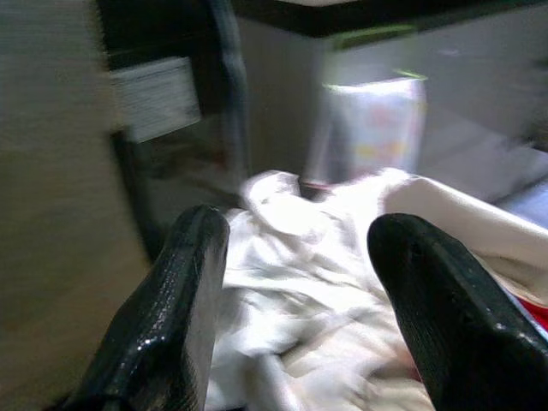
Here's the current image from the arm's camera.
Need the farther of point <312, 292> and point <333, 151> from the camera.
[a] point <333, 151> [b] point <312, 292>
a
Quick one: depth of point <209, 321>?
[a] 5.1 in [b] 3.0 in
b
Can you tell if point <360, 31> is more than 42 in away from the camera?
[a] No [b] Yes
a
